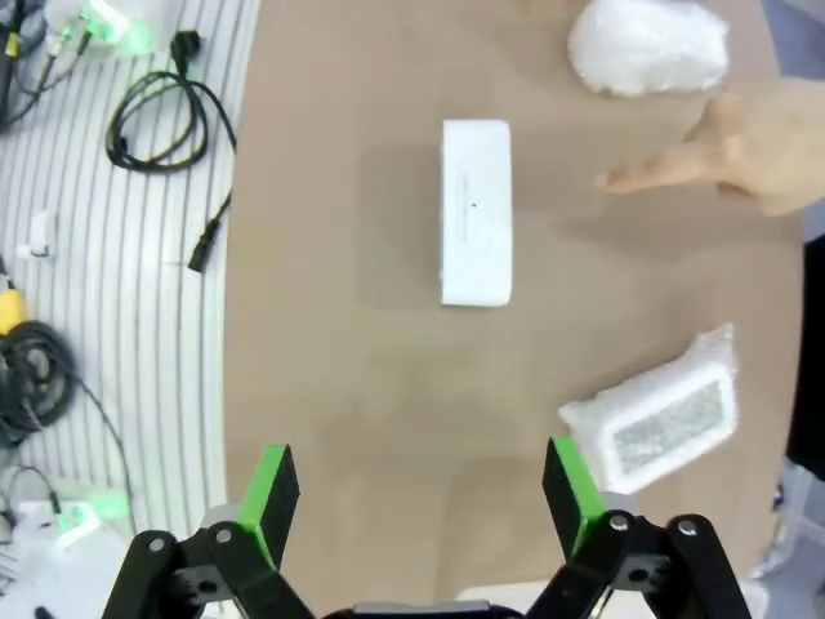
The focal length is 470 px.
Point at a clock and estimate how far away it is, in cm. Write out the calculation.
Location: (476, 213)
Edge pixels: (441, 213), (512, 213)
Apparent size = 512 − 441 = 71 px
Real size ≈ 4.9 cm
Depth = focal length × real size ÷ apparent size = 470 × 4.9 ÷ 71 = 32.4 cm
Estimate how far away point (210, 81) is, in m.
0.490
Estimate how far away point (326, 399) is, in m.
0.383
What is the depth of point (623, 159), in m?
0.383
